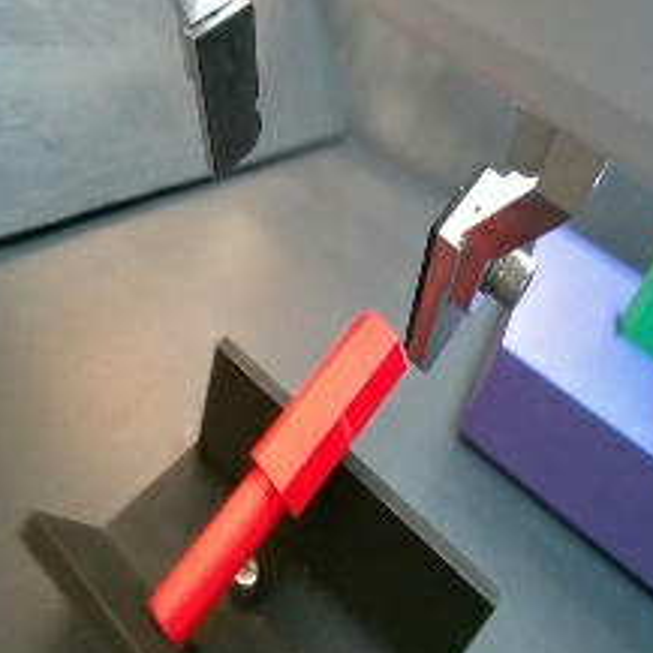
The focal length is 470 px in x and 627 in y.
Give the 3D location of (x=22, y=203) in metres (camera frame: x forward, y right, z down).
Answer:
(0.253, -0.171, -0.052)

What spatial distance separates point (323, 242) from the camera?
1.255 feet

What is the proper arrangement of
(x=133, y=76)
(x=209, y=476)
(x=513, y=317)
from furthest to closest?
(x=133, y=76), (x=513, y=317), (x=209, y=476)

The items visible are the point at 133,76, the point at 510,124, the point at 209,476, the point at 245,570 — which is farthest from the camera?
the point at 510,124

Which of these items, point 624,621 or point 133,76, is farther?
point 133,76

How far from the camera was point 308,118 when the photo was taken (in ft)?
1.68

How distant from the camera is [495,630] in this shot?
20.6 centimetres

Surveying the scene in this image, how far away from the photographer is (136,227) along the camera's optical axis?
30.4cm

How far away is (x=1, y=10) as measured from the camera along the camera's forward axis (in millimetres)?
260

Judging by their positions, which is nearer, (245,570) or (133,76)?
(245,570)

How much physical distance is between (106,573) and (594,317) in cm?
31.6

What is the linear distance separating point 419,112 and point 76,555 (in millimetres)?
503

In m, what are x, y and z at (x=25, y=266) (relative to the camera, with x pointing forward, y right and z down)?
(0.244, -0.164, -0.025)

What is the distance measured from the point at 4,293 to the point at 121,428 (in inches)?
3.53

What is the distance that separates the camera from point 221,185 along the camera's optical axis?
0.39 metres

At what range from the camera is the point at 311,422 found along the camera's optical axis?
5.90 inches

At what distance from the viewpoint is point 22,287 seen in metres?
0.23

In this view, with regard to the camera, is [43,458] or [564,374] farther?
[564,374]

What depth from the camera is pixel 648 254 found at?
0.48 metres

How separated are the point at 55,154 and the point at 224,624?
9.13 inches

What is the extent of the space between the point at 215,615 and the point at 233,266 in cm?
19.1

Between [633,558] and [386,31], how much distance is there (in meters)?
0.45

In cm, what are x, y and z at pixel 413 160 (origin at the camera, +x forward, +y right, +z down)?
(55.2, 10.0, -14.4)
